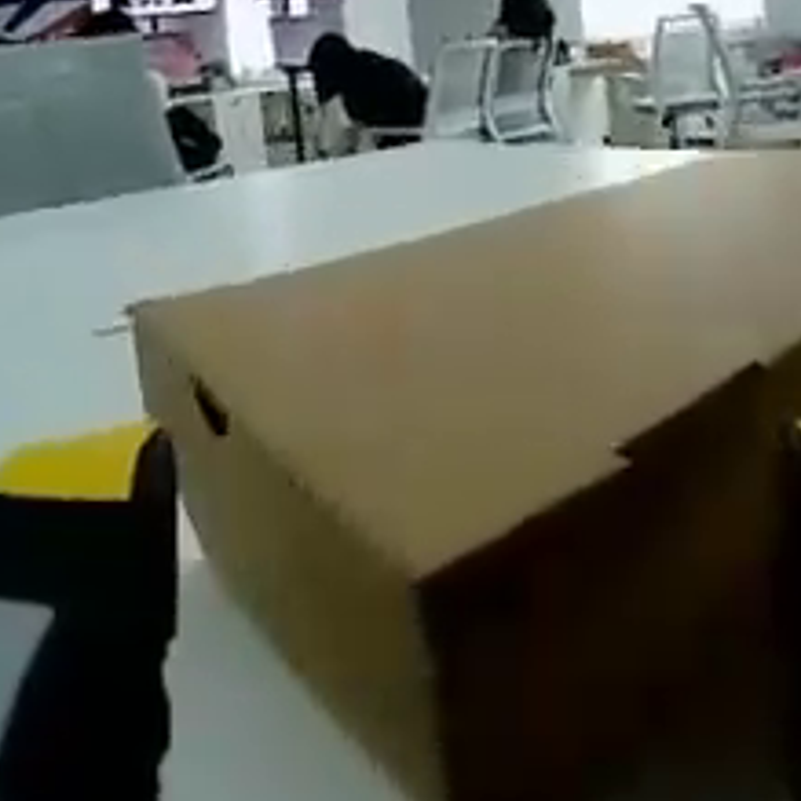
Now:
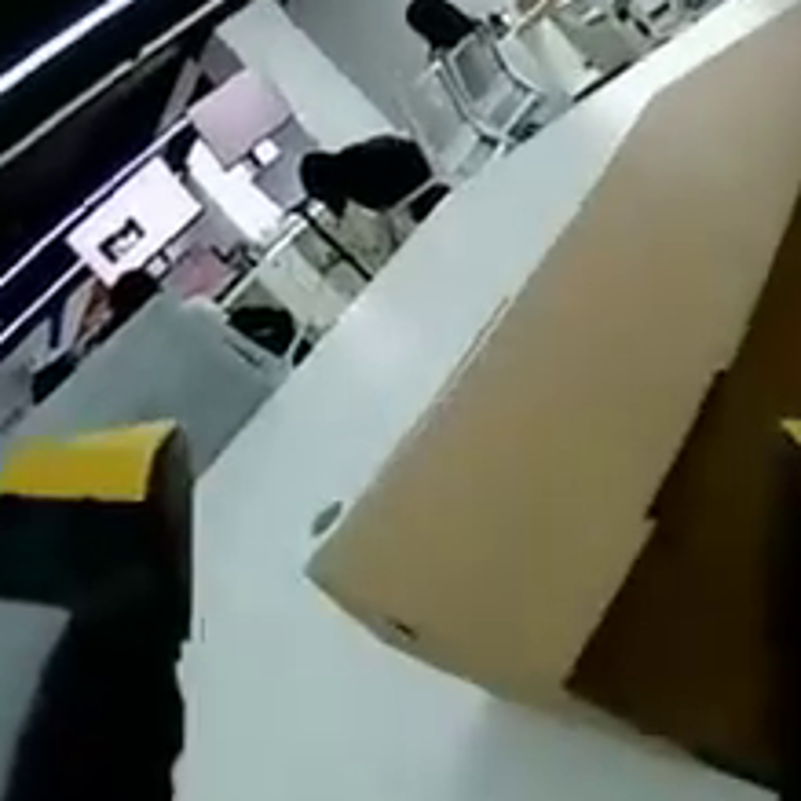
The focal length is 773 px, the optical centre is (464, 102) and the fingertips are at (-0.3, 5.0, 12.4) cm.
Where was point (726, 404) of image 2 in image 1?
[733, 404]
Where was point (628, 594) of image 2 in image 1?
[552, 520]
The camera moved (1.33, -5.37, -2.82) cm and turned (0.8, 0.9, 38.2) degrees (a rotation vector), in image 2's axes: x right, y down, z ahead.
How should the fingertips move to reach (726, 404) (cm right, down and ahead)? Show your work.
Match in image 1: (733, 404)
Lens distortion: too large to triangulate
Depth: about 15.7 cm
Right of the camera: about 5.9 cm
Down from the camera: about 6.8 cm
Offset = (right, down, depth) - fingertips = (5.9, 6.8, 15.7) - (-0.3, 5.0, 12.4) = (6.2, 1.8, 3.3) cm
If I closed now, would that point be between the fingertips? no
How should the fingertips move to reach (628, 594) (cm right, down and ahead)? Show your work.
Match in image 1: (552, 520)
Lens distortion: too large to triangulate
Depth: about 12.4 cm
Right of the camera: about 3.1 cm
Down from the camera: about 9.4 cm
Offset = (right, down, depth) - fingertips = (3.1, 9.4, 12.4) - (-0.3, 5.0, 12.4) = (3.4, 4.4, 0.0) cm
If I closed now, would that point be between the fingertips? no
